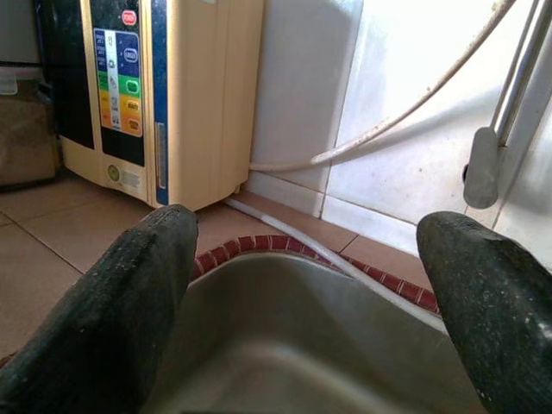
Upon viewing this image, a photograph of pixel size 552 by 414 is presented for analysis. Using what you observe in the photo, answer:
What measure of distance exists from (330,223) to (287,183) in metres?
0.081

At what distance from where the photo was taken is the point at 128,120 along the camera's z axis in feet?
1.178

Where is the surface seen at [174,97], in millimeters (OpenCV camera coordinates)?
(-94, -98, 323)

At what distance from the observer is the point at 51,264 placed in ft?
1.006

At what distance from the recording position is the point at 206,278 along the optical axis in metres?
0.341

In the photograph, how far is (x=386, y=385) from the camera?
1.187 ft

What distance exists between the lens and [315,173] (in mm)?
450

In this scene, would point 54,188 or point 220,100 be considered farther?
point 54,188

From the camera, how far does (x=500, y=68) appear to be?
0.311 meters

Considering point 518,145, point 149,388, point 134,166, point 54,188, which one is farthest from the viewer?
point 54,188

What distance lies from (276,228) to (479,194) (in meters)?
0.221

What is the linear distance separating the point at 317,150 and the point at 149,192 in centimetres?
21.1

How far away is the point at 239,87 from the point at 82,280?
0.363 m

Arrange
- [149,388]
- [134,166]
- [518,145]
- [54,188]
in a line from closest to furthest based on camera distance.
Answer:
1. [149,388]
2. [518,145]
3. [134,166]
4. [54,188]

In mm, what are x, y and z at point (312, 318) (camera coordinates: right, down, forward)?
(45, 135, 389)

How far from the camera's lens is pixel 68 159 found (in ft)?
1.451

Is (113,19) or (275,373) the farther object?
(275,373)

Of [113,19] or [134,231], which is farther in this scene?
[113,19]

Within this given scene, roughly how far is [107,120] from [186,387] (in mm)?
298

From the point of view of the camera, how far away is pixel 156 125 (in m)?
0.342

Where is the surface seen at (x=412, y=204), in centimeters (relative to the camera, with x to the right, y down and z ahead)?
(16.1, 0.5, 39.3)

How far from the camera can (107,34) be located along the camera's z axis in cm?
34.0

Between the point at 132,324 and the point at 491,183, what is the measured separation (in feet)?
1.006
